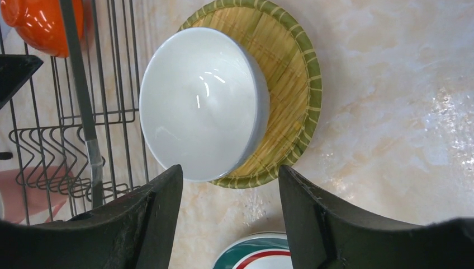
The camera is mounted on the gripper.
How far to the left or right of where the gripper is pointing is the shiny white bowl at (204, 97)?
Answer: 2.6 cm to the left.
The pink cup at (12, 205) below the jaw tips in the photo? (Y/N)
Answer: Y.
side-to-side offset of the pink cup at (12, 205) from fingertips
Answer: 33.0 cm to the left.
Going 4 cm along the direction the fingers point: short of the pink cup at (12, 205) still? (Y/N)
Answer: Y.
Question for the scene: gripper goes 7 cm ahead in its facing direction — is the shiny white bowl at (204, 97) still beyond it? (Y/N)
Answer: Y.
